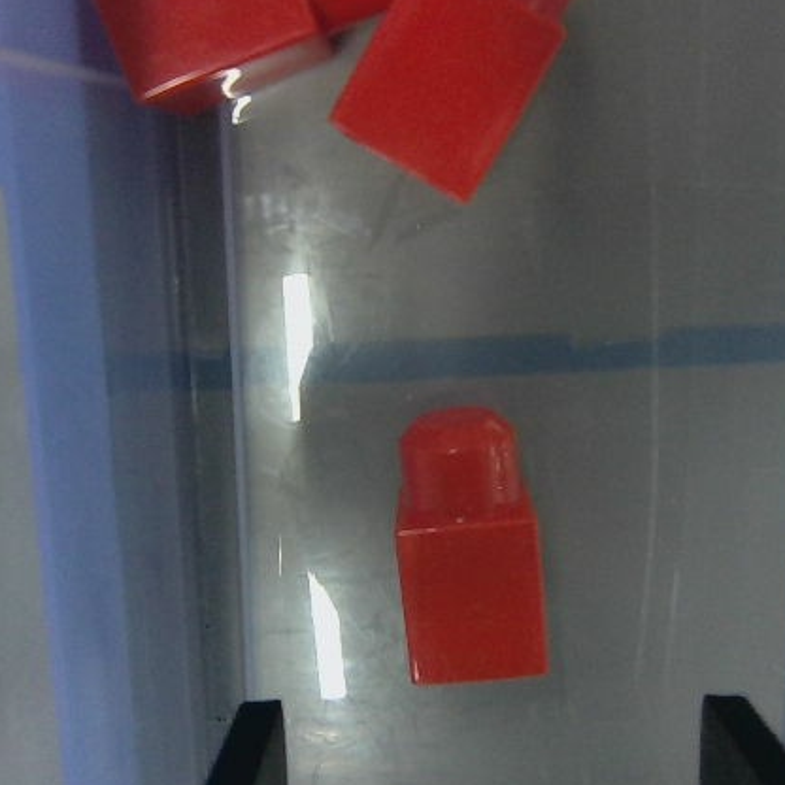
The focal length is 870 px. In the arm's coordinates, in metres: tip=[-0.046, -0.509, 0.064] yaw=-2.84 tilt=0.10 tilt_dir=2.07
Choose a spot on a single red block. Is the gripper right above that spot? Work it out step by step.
Single red block: at (472, 551)
Where the gripper would land: (476, 648)
Offset right in the picture ~ 0.000 m
Offset up in the picture ~ 0.022 m
Picture right, in the arm's axes = (cos(yaw), sin(yaw)) = (cos(-2.84), sin(-2.84)) = (-0.955, -0.297)
Picture up, in the arm's axes = (-sin(yaw), cos(yaw)) = (0.297, -0.955)
Move = offset right * picture right + offset up * picture up = 0.000 * (-0.955, -0.297) + 0.022 * (0.297, -0.955) = (0.007, -0.021) m
Goal = tip + move = (-0.046, -0.509) + (0.007, -0.021) = (-0.039, -0.530) m
Distance to move = sqrt(0.007**2 + (-0.021)**2) = 0.022 m
Lined up (within 0.02 m)? 0.022 >= 0.02, so no
